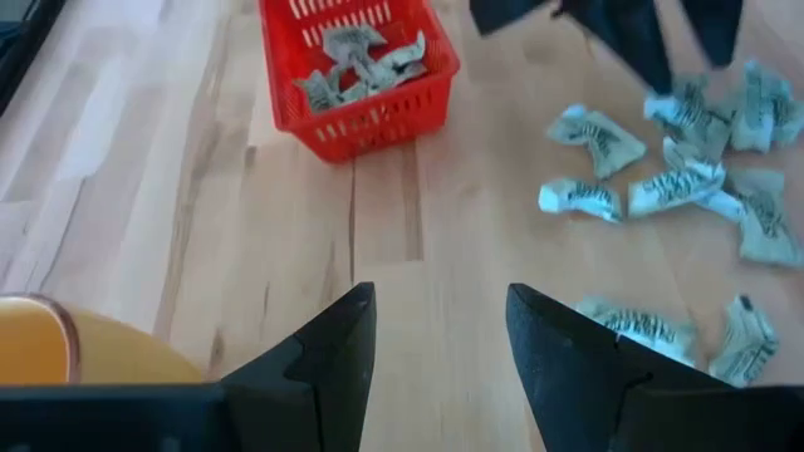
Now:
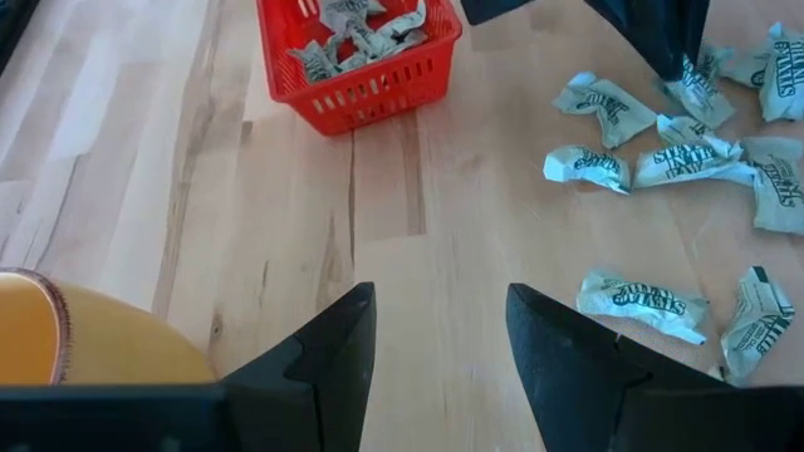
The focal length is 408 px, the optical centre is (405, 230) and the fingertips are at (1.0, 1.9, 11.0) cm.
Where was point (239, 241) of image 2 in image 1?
[241, 264]
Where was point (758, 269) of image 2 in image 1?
[743, 298]
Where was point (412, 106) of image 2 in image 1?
[412, 135]
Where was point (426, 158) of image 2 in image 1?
[424, 186]
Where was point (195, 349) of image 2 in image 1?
[196, 370]
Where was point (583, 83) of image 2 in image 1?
[576, 115]
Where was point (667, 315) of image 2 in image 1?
[657, 342]
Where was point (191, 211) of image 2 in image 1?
[195, 234]
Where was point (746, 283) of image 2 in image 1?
[733, 311]
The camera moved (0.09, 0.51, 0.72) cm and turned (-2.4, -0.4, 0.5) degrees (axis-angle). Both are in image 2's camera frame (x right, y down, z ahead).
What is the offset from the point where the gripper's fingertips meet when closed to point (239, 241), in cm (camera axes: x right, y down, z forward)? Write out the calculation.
Match in image 1: (241, 264)
Lens distortion: small
With the camera's turn undone = (241, 264) rotated by (2.4, 0.4, -0.5) degrees = (245, 248)
Parallax in y = 248 - 241 = 7 px, too small to triangulate
Estimated depth ≈ 25.8 cm
Right of the camera = (x - centre x) * depth / focal length = (239 - 405) * 25.8 / 408 = -10.5 cm
Down from the camera = (y - centre y) * depth / focal length = (241 - 230) * 25.8 / 408 = 0.7 cm
Offset = (right, down, depth) - fingertips = (-10.5, 0.7, 25.8) - (1.0, 1.9, 11.0) = (-11.5, -1.2, 14.8) cm
Is that point where the fingertips would close? no
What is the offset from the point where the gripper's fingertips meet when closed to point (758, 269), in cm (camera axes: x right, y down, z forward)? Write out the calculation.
Match in image 1: (743, 298)
Lens distortion: small
With the camera's turn undone = (743, 298) rotated by (2.4, 0.4, -0.5) degrees = (746, 278)
Parallax in x = 746 - 758 = -12 px
Pixels from centre = 746 - 405 = 341 px
Depth = (focal length * move right - pixels from centre * move ahead) / parallax = (408 * 0.09 - 341 * 0.72) / (-12) = (36.72 - 245.52) / (-12) = -208.8 / (-12) = 17.4 cm
Right of the camera ≈ 15.3 cm
Down from the camera ≈ 1.7 cm
Offset = (right, down, depth) - fingertips = (15.3, 1.7, 17.4) - (1.0, 1.9, 11.0) = (14.3, -0.2, 6.4) cm
Is that point where the fingertips would close? no
